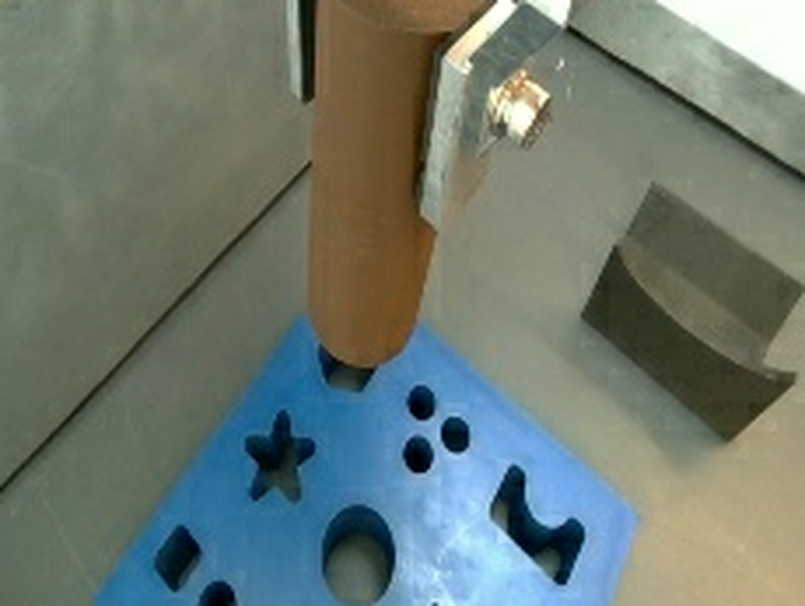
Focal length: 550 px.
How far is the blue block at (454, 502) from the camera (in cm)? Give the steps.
True size ≈ 28.0 cm
Edges: (166, 502), (624, 502)
Size in pixels = 624 - 166 = 458 px
Distance = focal length × true size / size in pixels = 550 × 28.0 / 458 = 33.6 cm
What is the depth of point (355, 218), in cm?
14.4
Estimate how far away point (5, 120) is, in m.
0.38
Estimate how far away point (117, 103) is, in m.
0.42
